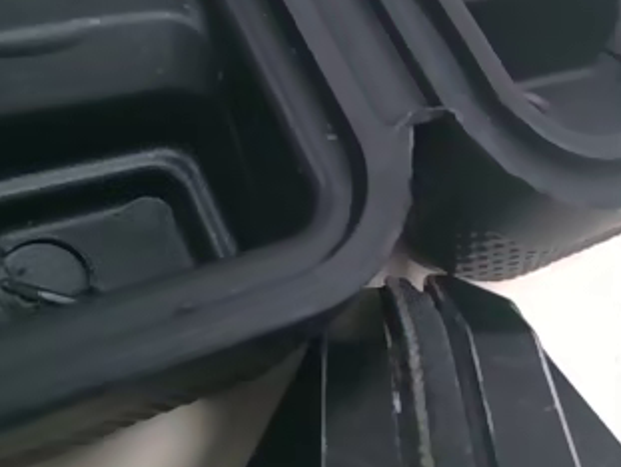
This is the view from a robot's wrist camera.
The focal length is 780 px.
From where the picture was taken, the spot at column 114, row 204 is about 8.8 centimeters away.
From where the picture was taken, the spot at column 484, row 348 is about 7.5 centimeters away.
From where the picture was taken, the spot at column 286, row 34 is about 8.2 centimeters away.
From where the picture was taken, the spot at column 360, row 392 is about 7.0 centimeters away.
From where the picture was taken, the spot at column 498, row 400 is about 6.8 centimeters away.
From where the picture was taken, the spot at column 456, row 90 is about 8.0 centimeters away.
